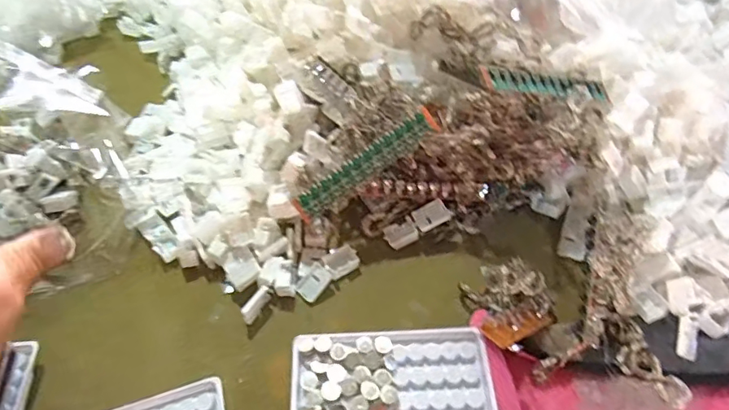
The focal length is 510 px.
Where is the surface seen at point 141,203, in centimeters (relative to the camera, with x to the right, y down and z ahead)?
(-19.3, -0.1, 43.8)

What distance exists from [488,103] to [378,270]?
15.7cm

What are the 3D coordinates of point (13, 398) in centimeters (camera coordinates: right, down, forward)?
(-23.7, 13.1, 34.1)

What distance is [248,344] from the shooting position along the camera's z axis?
0.38m

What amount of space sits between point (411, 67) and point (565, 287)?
0.23 meters

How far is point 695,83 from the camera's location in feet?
1.37

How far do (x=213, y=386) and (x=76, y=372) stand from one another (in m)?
0.10

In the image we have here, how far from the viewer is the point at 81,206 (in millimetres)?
456

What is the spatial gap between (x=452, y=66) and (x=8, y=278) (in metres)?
0.34

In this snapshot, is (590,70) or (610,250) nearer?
(610,250)

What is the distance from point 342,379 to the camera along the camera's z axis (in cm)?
32.7

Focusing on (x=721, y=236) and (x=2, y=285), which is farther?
(x=721, y=236)

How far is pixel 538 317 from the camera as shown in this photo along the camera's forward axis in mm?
363

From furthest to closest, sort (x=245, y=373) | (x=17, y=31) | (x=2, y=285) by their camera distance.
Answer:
(x=17, y=31) > (x=245, y=373) > (x=2, y=285)

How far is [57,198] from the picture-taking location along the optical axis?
43.5 cm

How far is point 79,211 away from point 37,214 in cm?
3.1

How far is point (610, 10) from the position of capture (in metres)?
0.45

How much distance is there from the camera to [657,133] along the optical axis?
42.0 cm

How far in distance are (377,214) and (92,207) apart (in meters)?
0.26

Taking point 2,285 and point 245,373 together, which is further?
point 245,373

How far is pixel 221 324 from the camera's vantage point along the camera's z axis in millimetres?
387

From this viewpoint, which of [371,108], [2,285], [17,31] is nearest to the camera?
[2,285]

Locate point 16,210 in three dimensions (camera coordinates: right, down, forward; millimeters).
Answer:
(-282, 4, 409)
